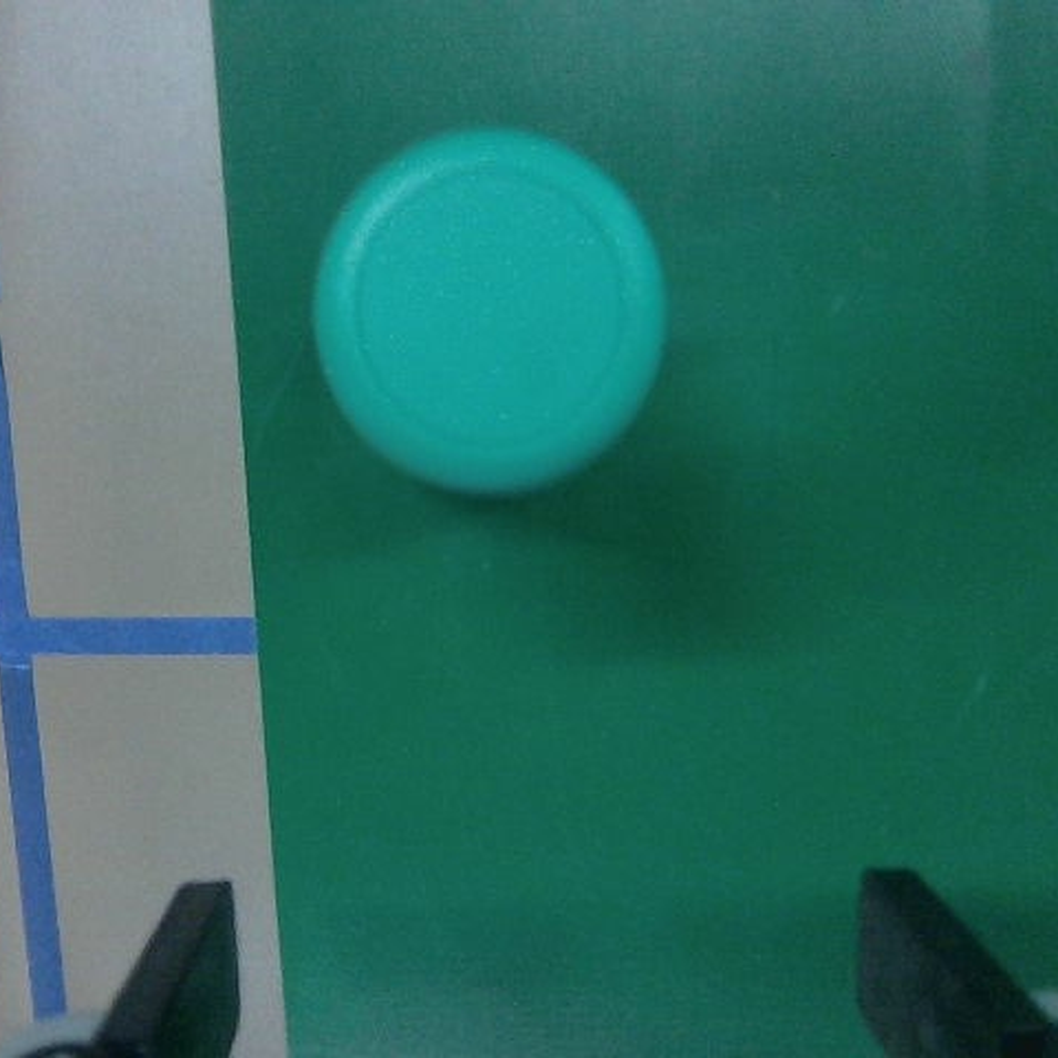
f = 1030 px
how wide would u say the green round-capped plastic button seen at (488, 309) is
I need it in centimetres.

Around 5.2 centimetres across.

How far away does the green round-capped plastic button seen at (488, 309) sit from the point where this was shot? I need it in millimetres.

About 147 millimetres from the camera.

